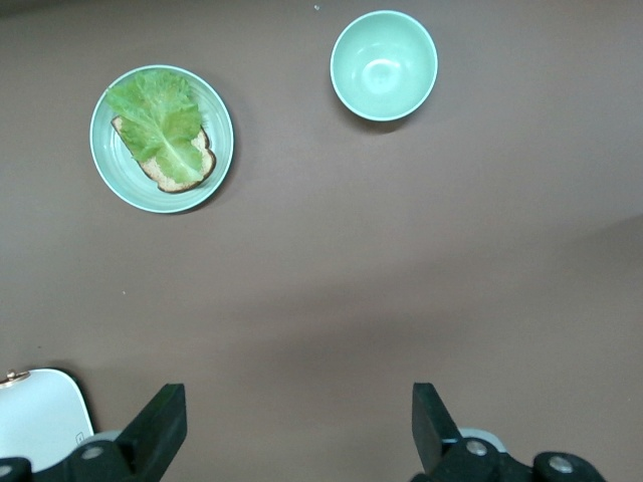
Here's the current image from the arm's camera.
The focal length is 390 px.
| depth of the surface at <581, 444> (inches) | 23 |
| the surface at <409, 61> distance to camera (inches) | 20 |
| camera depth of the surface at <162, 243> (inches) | 22 |
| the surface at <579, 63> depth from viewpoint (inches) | 21 |
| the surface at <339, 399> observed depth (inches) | 23 |
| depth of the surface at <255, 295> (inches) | 23 |
